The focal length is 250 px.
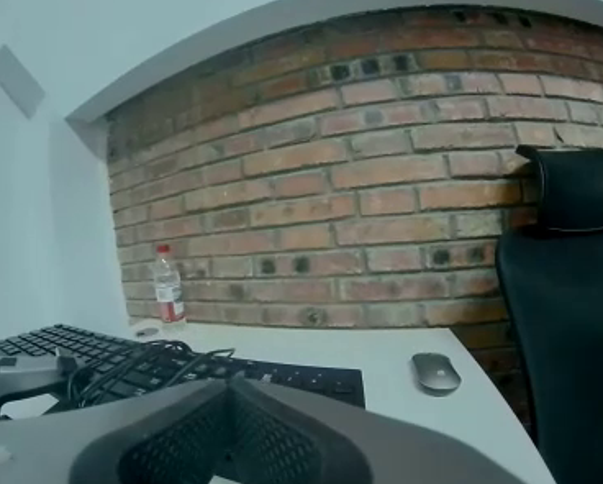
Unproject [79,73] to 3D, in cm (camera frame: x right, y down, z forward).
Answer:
(-61.5, -54.0, 47.5)

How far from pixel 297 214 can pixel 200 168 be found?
28.8cm

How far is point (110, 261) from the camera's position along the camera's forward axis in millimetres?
661

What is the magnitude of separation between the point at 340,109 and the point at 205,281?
1.770ft

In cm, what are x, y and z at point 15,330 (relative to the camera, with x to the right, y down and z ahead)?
(-76.7, 23.8, 36.3)

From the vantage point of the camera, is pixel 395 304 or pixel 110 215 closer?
pixel 395 304

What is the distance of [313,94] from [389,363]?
0.579m

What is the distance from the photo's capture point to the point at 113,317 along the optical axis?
0.645m

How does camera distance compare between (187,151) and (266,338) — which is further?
(187,151)

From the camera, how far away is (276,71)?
562 millimetres

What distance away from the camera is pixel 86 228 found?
0.586 meters

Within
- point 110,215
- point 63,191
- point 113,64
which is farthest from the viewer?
point 110,215

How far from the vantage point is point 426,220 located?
52.8 centimetres

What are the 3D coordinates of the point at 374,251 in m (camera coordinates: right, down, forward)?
(0.158, 0.020, 0.550)

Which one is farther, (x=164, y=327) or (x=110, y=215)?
(x=110, y=215)

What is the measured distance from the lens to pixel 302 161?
566 millimetres

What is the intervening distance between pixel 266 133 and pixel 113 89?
17.94 inches

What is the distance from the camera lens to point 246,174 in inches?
23.18

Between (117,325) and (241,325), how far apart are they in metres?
0.470

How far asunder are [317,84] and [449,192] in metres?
0.374

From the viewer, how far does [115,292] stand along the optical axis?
0.665 m

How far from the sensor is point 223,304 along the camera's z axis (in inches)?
24.32

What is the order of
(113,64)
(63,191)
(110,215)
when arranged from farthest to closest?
(110,215) → (63,191) → (113,64)
